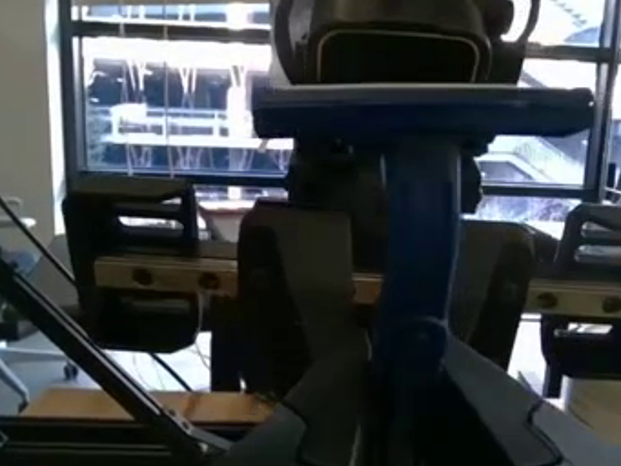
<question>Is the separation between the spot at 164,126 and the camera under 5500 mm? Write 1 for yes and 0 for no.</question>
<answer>1</answer>
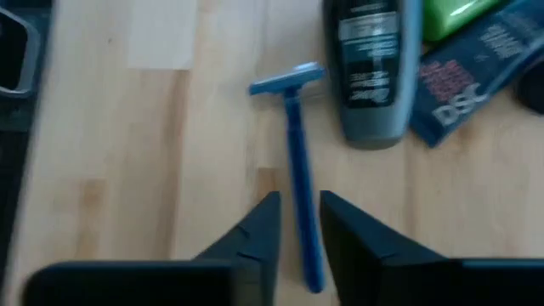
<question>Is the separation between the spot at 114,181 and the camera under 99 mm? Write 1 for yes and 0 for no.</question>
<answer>0</answer>
